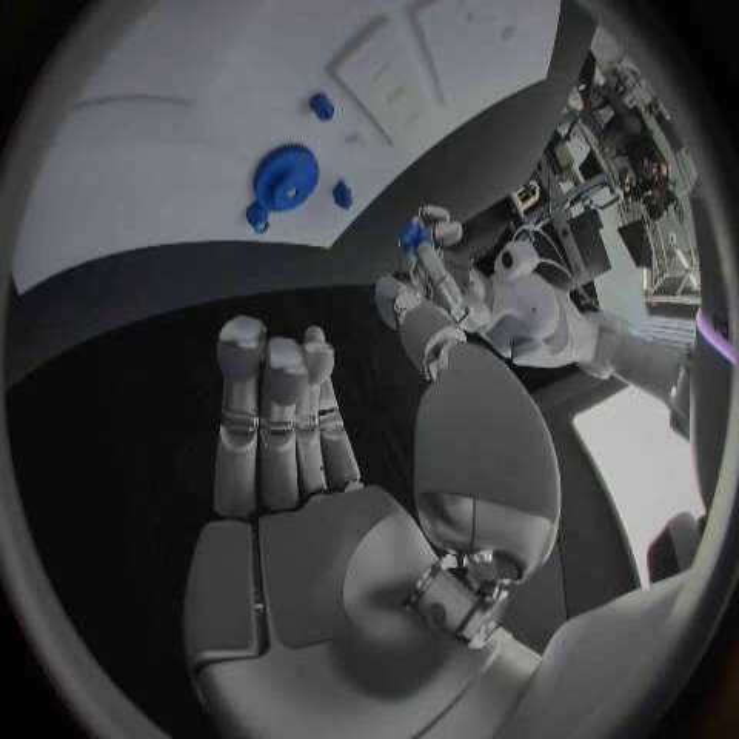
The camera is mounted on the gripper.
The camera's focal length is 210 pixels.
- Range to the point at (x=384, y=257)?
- approx. 54.2 cm
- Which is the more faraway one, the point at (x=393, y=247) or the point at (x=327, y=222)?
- the point at (x=393, y=247)
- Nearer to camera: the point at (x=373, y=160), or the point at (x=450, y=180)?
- the point at (x=373, y=160)
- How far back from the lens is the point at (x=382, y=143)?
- approx. 17.0 cm
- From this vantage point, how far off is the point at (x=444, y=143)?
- approx. 20.7 cm
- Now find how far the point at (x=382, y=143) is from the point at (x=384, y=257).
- approx. 37.7 cm
